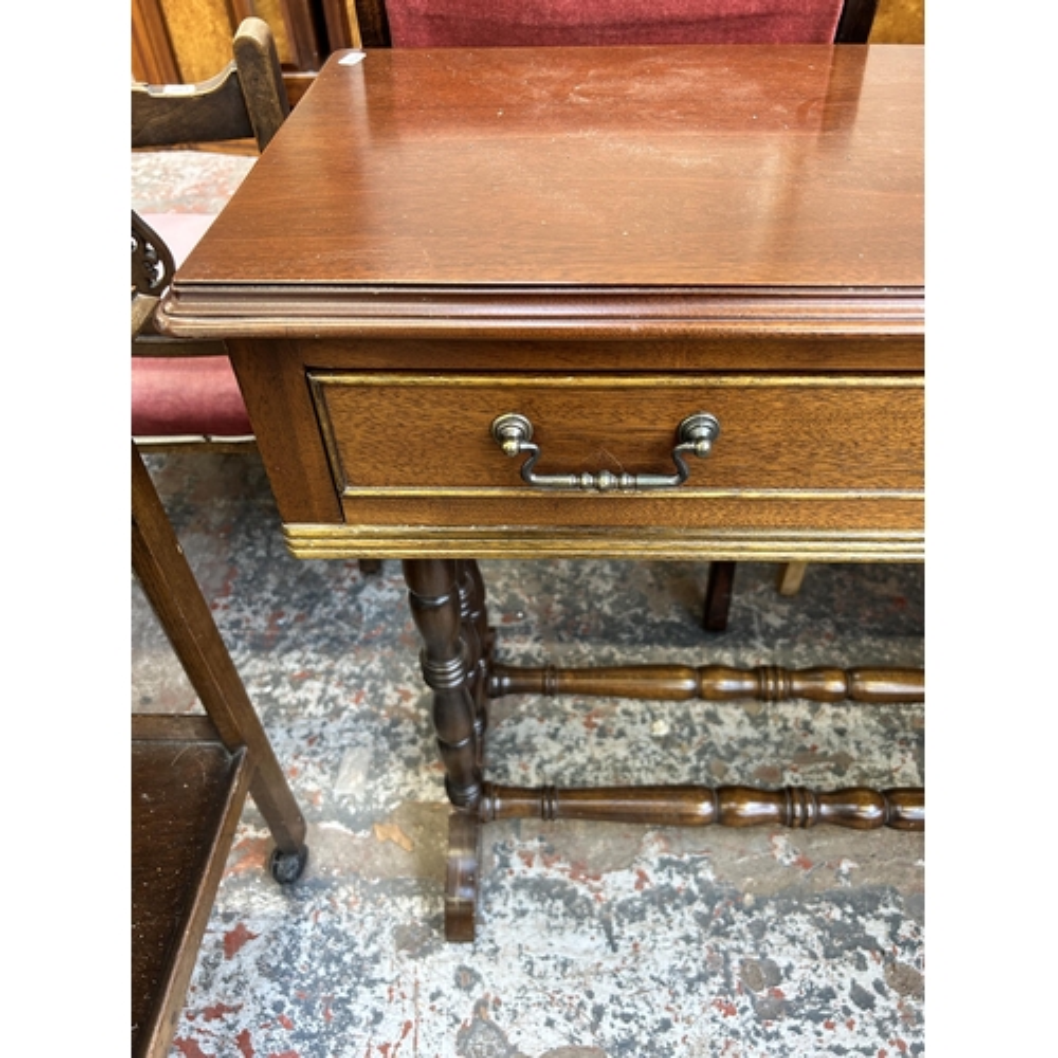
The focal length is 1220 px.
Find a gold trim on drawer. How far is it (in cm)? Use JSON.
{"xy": [595, 544], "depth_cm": 77.5}
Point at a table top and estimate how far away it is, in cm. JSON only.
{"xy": [576, 191], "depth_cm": 73.4}
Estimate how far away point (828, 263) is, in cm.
66.8
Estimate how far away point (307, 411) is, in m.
0.72
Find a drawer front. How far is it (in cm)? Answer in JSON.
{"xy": [627, 434], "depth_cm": 71.8}
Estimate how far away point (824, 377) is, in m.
0.69
